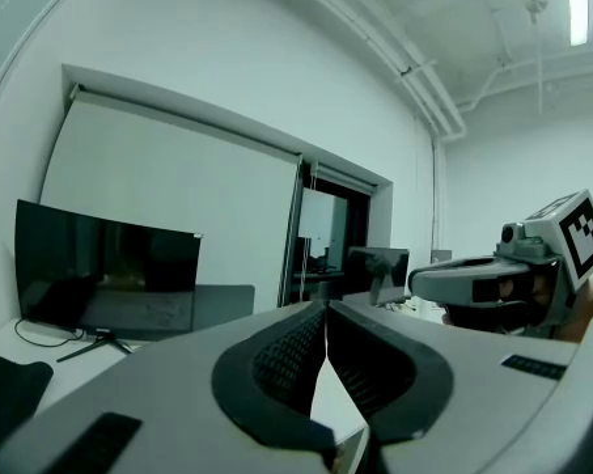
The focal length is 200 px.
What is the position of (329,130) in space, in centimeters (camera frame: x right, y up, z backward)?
(21.0, 72.2, -120.1)

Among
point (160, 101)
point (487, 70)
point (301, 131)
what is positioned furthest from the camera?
point (487, 70)

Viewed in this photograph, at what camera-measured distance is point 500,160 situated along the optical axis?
5.713 feet

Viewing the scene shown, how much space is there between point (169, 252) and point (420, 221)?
7.933ft

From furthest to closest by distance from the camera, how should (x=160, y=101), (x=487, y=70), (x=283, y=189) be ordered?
(x=487, y=70), (x=283, y=189), (x=160, y=101)

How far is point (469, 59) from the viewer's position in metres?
1.351

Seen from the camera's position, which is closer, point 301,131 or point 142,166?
point 142,166

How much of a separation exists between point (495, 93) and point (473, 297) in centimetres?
382.3

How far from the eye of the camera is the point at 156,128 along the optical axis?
2.645ft

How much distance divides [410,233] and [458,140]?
6.349 ft

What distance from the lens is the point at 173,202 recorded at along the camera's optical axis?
0.905m

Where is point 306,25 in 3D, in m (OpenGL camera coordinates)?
(0.019, 1.601, -1.012)

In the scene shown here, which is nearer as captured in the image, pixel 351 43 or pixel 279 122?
pixel 279 122

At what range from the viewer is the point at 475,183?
2.071 metres

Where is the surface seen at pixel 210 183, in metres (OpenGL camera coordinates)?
(-0.458, 0.267, -0.988)

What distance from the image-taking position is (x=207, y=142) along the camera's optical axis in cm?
95.1

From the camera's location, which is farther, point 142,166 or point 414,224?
point 414,224

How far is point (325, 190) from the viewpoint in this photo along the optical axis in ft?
5.415

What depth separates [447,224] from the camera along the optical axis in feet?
8.002

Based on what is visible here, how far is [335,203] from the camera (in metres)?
1.764

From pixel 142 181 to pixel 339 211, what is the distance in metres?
1.515

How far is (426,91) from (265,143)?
1.886 metres

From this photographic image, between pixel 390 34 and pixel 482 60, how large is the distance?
175.5cm
